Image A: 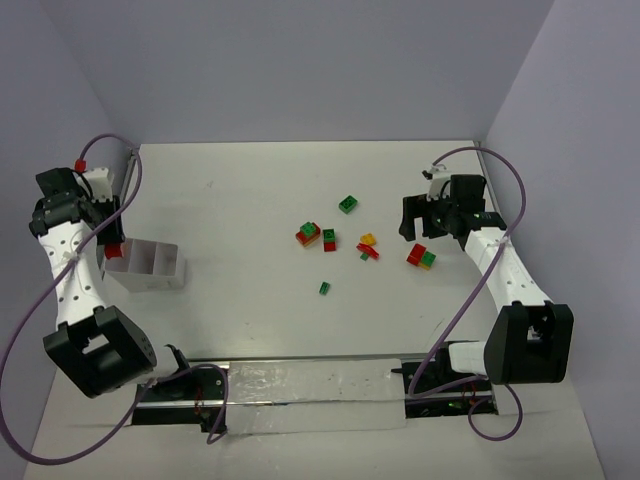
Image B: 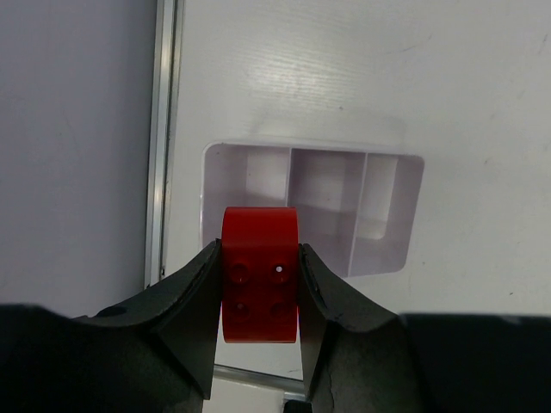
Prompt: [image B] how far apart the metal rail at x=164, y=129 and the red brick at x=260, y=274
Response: 245 mm

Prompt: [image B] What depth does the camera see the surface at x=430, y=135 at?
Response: 302 mm

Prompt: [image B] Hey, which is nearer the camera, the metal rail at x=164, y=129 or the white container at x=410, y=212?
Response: the white container

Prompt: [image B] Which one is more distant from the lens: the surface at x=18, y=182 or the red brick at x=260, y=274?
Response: the surface at x=18, y=182

